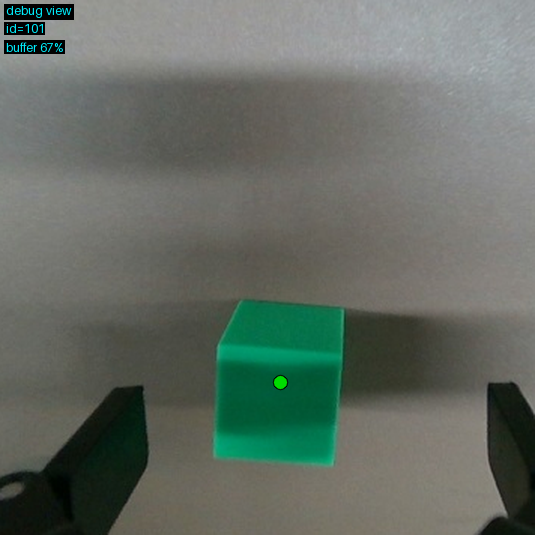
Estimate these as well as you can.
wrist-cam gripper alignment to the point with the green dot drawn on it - 0.4 inches left, 0.2 inches up
